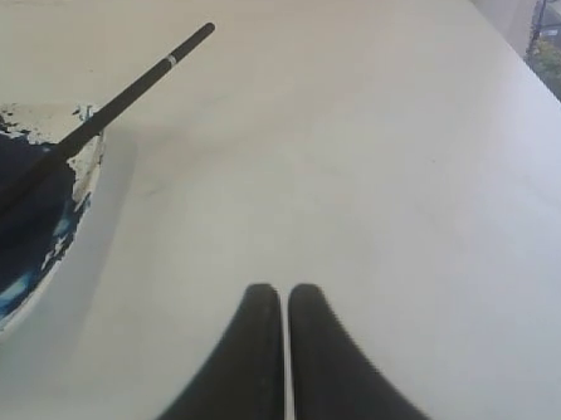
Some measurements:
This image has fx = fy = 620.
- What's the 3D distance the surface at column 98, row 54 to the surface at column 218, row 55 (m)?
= 0.109
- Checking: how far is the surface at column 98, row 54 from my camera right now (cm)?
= 55.5
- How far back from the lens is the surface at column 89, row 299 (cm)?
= 32.9
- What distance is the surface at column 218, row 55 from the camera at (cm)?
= 55.3
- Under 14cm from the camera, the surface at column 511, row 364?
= No
